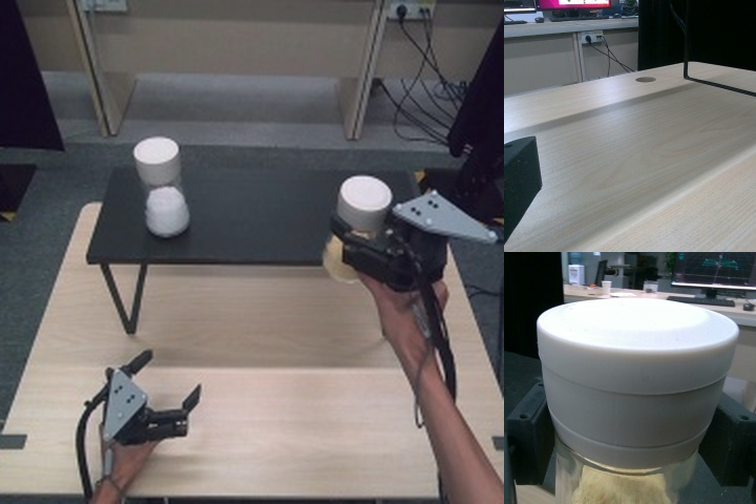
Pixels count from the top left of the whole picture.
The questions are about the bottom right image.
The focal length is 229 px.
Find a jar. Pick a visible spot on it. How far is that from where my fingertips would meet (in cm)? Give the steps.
Where the fingertips would meet: pixel (619, 391), depth ~ 11.2 cm
Jar: pixel (637, 404), depth ~ 4.9 cm
Ahead = object depth - fingertip depth = 4.9 - 11.2 = -6.3 cm
Right of the fingertips ~ -0.1 cm
Down from the fingertips ~ -0.1 cm
Straight-line distance = sqrt(ahead**2 + right**2 + down**2) = sqrt((-6.3)**2 + (-0.1)**2 + (-0.1)**2) = 6.3 cm
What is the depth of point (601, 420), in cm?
5.3
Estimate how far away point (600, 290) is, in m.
2.143
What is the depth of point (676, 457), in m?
0.062
